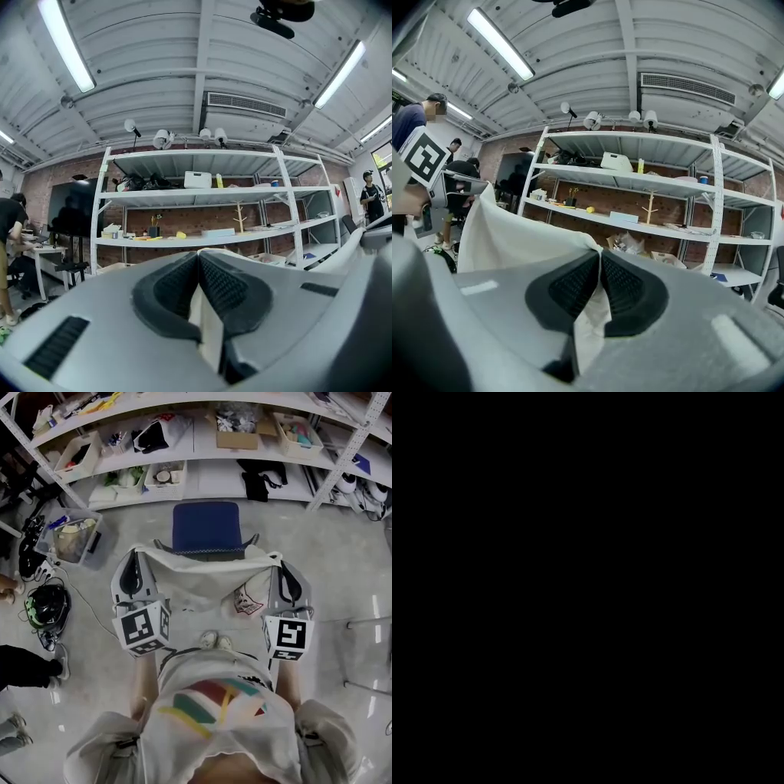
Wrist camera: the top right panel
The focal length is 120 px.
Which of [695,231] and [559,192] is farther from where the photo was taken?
[559,192]

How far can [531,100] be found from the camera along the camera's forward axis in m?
1.830

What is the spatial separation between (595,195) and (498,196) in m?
2.143

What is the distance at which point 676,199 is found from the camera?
1.279 metres

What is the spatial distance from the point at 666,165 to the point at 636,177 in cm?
83.3

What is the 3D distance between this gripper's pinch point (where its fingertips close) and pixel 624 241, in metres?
1.034

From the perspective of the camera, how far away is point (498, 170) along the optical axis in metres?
1.969

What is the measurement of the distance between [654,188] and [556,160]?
1.172 meters

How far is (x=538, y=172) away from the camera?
1503 mm

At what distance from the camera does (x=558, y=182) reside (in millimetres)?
1875

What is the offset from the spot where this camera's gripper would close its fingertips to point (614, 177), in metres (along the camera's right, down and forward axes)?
(0.263, -0.236, 1.045)

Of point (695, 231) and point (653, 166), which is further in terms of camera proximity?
point (653, 166)

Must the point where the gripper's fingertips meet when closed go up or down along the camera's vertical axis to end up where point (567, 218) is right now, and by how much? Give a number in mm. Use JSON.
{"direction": "down", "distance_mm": 300}

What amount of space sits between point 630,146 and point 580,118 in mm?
1271

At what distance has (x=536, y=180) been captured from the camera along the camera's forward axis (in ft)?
4.874

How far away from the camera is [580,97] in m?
1.653

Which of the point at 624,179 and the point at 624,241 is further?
the point at 624,179

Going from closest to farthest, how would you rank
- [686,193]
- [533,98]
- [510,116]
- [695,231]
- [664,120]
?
[695,231] → [686,193] → [664,120] → [533,98] → [510,116]

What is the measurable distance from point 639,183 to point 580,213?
666 mm

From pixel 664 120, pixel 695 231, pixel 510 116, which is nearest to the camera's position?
pixel 695 231

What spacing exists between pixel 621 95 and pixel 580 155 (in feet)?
4.495

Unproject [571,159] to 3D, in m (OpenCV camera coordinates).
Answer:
(-0.169, -0.364, 1.134)

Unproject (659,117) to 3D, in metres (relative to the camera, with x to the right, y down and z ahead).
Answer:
(1.012, -1.149, 1.286)

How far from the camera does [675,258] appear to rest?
0.847 metres

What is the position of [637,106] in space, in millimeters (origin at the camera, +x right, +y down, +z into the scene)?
(717, -1360, 1385)

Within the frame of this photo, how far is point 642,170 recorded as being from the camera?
1065mm

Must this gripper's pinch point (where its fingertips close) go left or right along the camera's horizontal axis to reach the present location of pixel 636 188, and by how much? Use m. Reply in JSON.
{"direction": "right", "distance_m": 0.594}
